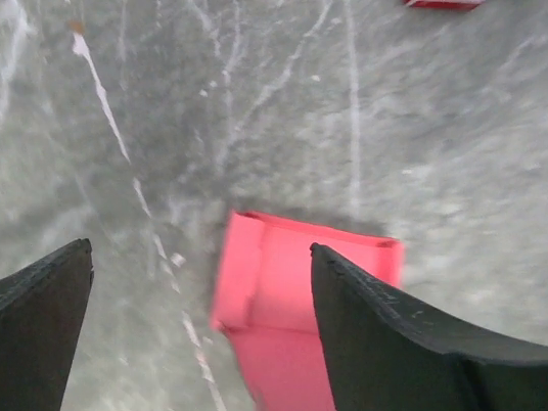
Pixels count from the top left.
Relative to the camera, the spot at pixel (54, 367) sits at a depth of 11 centimetres.
The range from the camera to the spot at pixel (34, 132) is 28 centimetres.
Relative to the camera, the spot at pixel (129, 224) sits at a depth of 29 centimetres.
